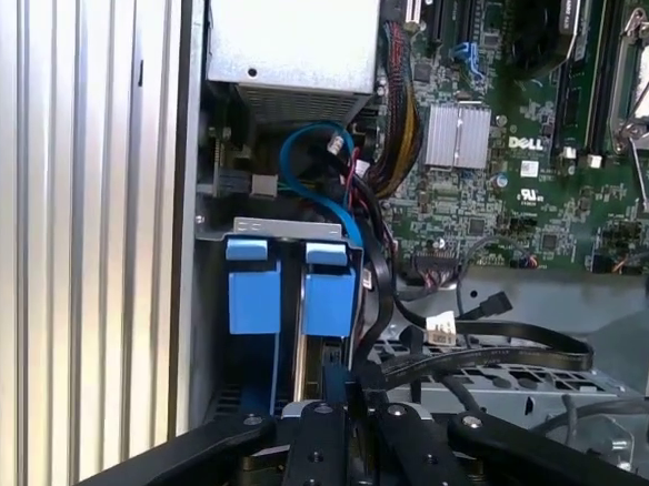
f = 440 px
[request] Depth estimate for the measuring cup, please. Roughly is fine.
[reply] I don't see the measuring cup anywhere in the frame.
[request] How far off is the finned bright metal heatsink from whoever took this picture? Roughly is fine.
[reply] 31 cm
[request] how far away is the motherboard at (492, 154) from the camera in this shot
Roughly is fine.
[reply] 32 cm
